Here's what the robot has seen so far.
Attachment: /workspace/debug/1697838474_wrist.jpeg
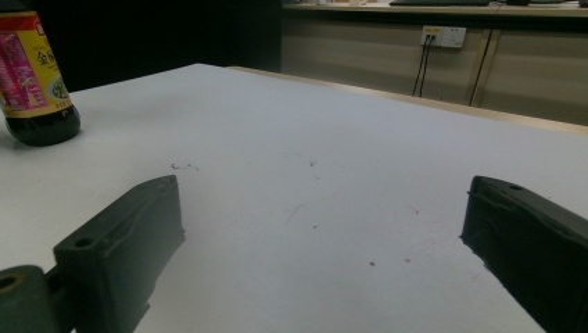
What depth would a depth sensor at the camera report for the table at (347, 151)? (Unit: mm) The table at (347, 151) sits about 307 millimetres away.
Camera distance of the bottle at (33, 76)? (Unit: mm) Its depth is about 305 millimetres.
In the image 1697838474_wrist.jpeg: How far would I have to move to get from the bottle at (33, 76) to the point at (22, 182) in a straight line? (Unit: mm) Close to 113 millimetres.
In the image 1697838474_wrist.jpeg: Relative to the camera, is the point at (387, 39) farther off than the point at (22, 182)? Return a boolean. True
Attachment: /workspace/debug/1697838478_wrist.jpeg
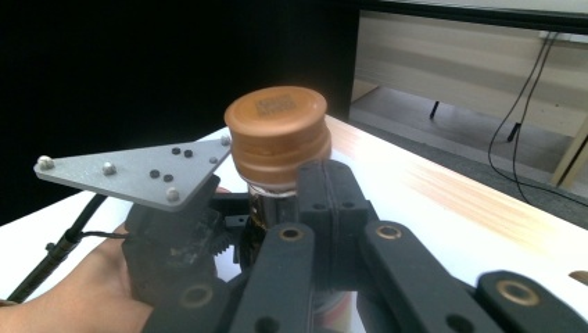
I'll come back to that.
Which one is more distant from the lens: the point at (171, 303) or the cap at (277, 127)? It would be the cap at (277, 127).
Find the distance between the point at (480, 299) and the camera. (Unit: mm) 54 millimetres or so.
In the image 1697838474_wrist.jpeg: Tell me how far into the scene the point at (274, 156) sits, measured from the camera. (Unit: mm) It's about 302 millimetres away.
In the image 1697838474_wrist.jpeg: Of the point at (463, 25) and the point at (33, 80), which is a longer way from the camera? The point at (463, 25) is further away.
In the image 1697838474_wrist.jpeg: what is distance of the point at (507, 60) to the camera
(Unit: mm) 1205 millimetres, roughly.
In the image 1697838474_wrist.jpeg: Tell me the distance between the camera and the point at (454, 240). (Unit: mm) It's roughly 197 millimetres from the lens.
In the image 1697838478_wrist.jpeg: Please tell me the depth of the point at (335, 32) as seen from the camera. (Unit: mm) About 1260 millimetres from the camera.
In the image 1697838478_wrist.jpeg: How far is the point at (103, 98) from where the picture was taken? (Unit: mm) The depth is 824 millimetres.
